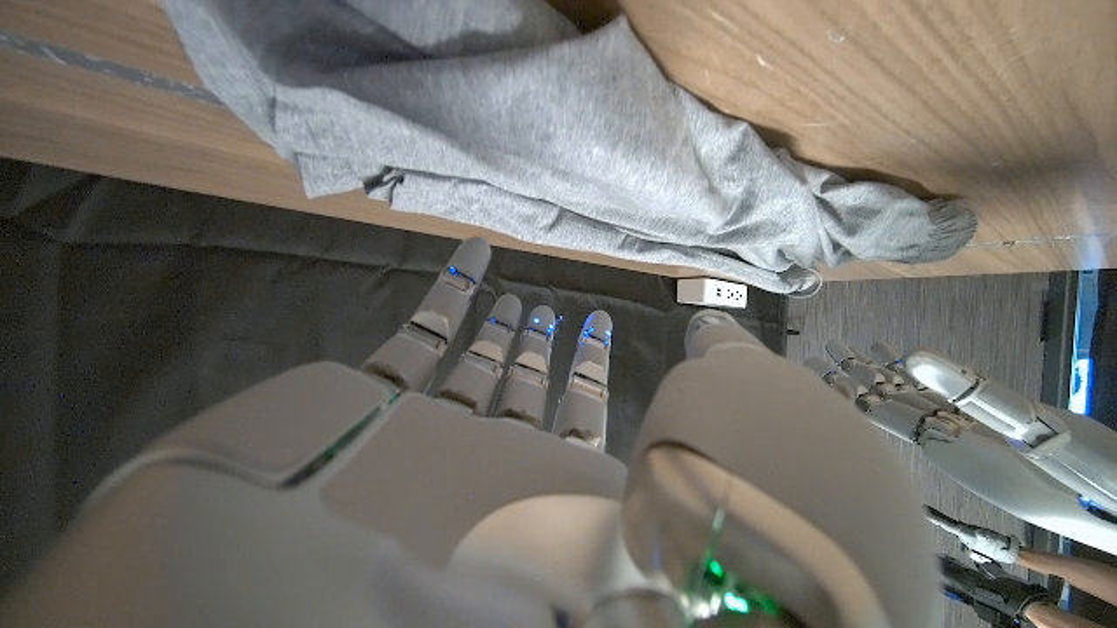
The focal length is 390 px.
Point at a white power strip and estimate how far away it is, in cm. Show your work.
Location: (704, 290)
Edges: (677, 288), (746, 296)
Size in pixels = sqrt((746 - 677)**2 + (296 - 288)**2) = 69 px
Physical size ~ 14.8 cm
Depth = focal length * physical size / size in pixels = 390 * 14.8 / 69 = 83.7 cm
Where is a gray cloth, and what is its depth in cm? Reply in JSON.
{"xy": [390, 77], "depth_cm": 13.1}
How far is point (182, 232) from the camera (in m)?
0.410
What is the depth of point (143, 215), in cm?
39.6
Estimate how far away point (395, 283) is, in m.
0.510
